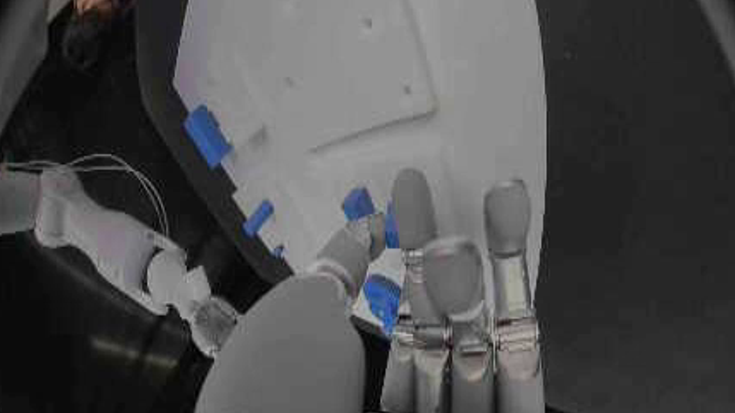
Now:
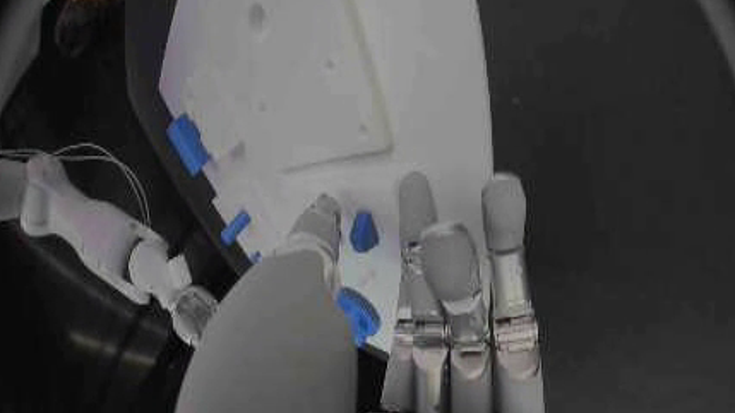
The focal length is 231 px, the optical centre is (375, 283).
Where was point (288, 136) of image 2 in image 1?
[318, 109]
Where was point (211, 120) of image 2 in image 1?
[232, 104]
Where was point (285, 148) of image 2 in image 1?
[314, 123]
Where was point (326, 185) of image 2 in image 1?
[359, 162]
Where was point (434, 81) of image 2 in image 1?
[483, 37]
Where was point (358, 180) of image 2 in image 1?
[397, 151]
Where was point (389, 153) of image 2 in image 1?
[432, 117]
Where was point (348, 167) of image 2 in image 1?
[386, 137]
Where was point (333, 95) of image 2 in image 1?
[371, 56]
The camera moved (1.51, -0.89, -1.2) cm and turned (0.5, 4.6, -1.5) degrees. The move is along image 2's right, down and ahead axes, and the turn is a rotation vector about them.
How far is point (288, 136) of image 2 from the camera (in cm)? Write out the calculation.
Match in image 1: (318, 109)
Lens distortion: too large to triangulate
Estimated depth ≈ 14.0 cm
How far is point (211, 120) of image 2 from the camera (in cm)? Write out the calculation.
Match in image 1: (232, 104)
Lens distortion: too large to triangulate
Estimated depth ≈ 15.4 cm
